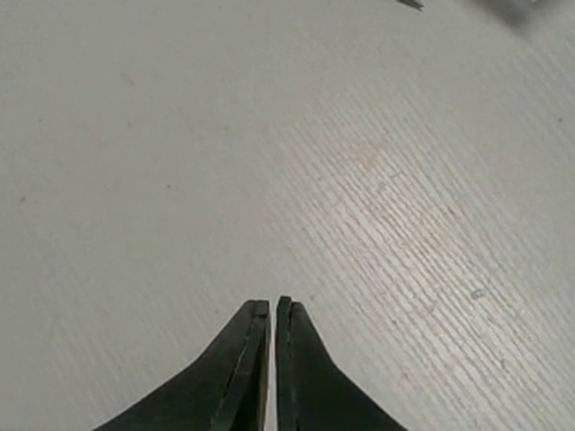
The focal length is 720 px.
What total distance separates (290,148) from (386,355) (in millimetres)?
107

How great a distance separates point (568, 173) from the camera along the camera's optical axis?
325 mm

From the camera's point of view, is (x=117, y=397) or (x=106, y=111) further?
(x=106, y=111)

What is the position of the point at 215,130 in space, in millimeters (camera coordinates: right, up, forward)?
(-35, 41, 347)

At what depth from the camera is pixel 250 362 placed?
10.9cm

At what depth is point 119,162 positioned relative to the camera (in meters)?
0.35

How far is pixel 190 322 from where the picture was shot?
32.3 cm

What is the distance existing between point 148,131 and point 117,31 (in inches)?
2.31

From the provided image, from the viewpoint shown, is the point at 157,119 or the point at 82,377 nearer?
the point at 82,377

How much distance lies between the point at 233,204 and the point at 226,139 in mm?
33

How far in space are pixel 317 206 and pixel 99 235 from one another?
0.10 metres

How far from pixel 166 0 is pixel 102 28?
0.04 metres

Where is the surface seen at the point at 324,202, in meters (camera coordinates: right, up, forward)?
(0.017, 0.006, 0.332)

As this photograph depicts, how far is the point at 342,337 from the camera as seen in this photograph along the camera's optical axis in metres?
0.31

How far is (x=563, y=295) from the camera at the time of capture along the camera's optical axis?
0.31 meters

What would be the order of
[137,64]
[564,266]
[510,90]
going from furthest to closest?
1. [137,64]
2. [510,90]
3. [564,266]

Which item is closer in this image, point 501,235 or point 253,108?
point 501,235

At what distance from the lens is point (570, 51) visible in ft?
1.12

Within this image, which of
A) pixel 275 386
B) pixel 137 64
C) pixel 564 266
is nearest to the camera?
pixel 275 386

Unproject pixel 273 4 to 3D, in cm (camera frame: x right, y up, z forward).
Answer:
(-0.7, 10.6, 36.3)

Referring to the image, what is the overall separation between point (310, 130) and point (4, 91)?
0.16m

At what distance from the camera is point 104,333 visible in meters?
0.33

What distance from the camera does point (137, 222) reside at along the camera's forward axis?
0.34m
